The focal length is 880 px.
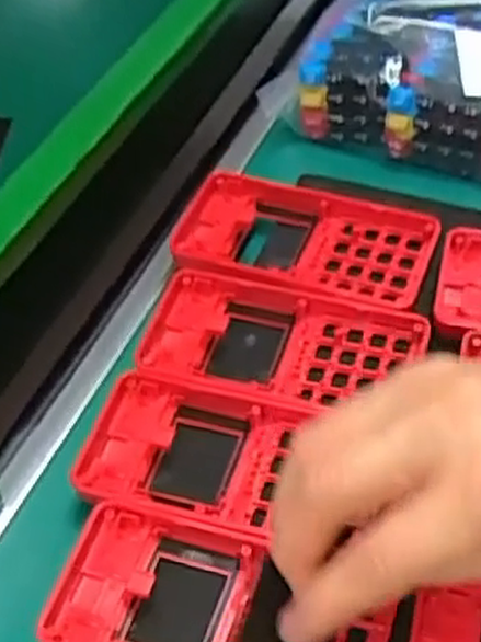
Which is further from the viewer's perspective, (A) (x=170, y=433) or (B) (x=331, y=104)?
(B) (x=331, y=104)

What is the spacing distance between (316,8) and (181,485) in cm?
40.6

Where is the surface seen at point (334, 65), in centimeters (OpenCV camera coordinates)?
(5.2, -13.7, 49.6)

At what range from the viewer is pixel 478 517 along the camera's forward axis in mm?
230

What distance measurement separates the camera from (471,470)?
0.765 feet

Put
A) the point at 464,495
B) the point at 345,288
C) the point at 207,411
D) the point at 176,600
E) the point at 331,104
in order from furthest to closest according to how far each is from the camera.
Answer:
the point at 331,104 → the point at 345,288 → the point at 207,411 → the point at 176,600 → the point at 464,495

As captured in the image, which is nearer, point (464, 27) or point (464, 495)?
point (464, 495)

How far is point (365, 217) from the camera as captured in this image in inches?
17.70

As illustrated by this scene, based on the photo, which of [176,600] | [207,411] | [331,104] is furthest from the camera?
[331,104]

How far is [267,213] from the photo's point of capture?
468mm

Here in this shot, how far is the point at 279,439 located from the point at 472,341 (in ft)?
0.318

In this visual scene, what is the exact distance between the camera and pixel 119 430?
38.2 centimetres

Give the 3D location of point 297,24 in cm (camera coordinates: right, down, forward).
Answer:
(4.0, -19.5, 61.5)

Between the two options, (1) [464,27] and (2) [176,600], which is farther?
(1) [464,27]

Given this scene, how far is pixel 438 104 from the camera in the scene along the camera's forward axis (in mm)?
473

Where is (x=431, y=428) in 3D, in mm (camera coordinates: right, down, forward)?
(54, 31, 246)

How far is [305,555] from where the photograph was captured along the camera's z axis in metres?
0.265

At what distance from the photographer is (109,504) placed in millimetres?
346

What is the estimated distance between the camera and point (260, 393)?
375 millimetres

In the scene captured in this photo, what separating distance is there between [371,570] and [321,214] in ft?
0.807

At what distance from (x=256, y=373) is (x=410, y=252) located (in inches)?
3.90

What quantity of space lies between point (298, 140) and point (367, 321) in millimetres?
157
